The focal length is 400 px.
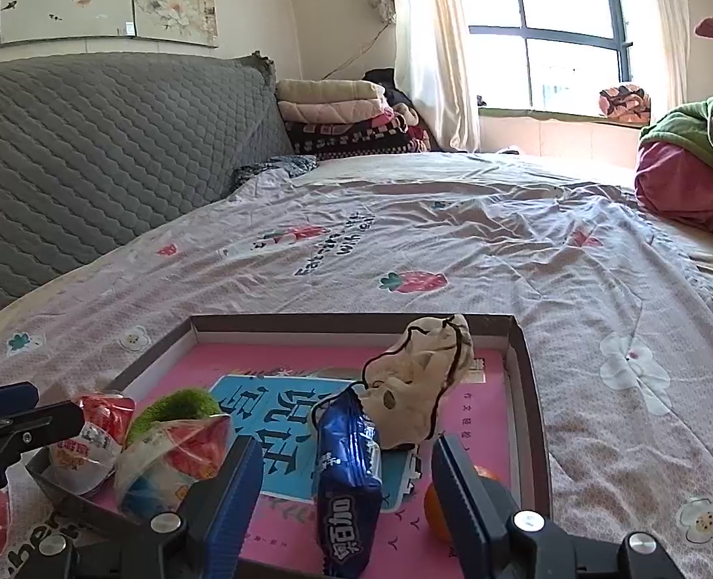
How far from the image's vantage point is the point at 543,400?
0.815 ft

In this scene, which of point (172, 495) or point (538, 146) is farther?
point (538, 146)

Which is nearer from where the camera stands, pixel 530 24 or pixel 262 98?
pixel 262 98

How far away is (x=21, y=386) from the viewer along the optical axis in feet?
0.610

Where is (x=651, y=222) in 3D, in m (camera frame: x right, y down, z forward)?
(0.560, -0.147, 0.612)

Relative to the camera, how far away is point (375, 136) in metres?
1.849

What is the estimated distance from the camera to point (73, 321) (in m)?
0.456

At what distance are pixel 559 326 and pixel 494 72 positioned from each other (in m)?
3.328

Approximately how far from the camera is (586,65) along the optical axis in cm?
263.2

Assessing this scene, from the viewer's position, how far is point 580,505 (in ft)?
0.539

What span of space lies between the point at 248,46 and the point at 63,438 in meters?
2.316

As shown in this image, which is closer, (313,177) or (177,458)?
(177,458)

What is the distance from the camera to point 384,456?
8.51 inches

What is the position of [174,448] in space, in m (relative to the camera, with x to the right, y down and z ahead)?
(-0.087, 0.074, 0.168)

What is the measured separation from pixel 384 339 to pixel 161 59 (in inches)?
51.69

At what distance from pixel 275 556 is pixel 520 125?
291.2 centimetres

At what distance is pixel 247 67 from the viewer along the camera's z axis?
5.306 feet

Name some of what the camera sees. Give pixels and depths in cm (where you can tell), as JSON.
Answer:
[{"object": "grey quilted headboard", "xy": [27, 177], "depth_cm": 62.7}, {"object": "pink floor", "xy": [488, 417], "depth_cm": 23.5}, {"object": "orange", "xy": [437, 511]}, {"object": "blue cookie packet", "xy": [348, 492], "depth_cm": 13.3}, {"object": "cream scrunchie", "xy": [420, 380], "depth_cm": 19.1}, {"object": "red-and-white bagged snack", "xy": [89, 446], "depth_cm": 19.1}]
